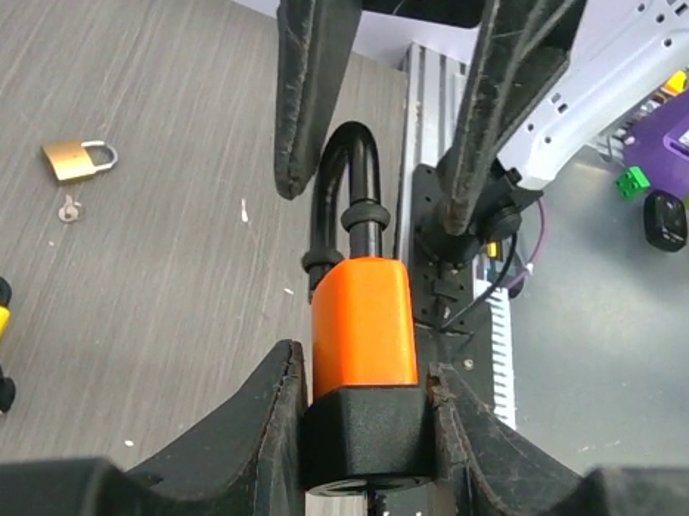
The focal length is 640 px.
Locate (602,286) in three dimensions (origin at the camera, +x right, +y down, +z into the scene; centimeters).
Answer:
(30.6, 3.4, 73.2)

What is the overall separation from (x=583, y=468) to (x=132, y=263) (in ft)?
1.485

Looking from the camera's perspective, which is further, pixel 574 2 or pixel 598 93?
pixel 598 93

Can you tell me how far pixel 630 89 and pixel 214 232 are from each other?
36.6cm

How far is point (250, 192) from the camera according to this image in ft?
2.036

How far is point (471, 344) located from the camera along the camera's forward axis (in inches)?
24.23

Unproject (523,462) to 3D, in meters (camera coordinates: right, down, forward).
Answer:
(0.024, 0.027, 0.081)

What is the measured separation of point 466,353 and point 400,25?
0.441 m

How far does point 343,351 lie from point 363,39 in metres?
0.761

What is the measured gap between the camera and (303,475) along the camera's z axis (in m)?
0.116

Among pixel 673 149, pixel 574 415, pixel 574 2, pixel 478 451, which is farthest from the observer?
pixel 673 149

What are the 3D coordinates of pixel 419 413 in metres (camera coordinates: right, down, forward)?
(0.014, 0.028, 0.112)

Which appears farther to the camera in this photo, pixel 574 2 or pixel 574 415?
pixel 574 415

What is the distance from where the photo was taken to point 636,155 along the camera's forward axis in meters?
0.856

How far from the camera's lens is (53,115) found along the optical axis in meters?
0.586

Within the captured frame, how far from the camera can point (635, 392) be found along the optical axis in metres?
0.662

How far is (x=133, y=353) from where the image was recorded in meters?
0.500

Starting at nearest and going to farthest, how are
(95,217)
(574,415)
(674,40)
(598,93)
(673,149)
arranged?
(674,40)
(598,93)
(95,217)
(574,415)
(673,149)

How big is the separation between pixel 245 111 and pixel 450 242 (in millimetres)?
251

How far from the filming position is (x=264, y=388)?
112 mm

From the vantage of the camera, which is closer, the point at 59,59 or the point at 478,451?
the point at 478,451

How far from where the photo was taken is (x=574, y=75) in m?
0.494

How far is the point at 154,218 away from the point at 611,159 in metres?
0.628
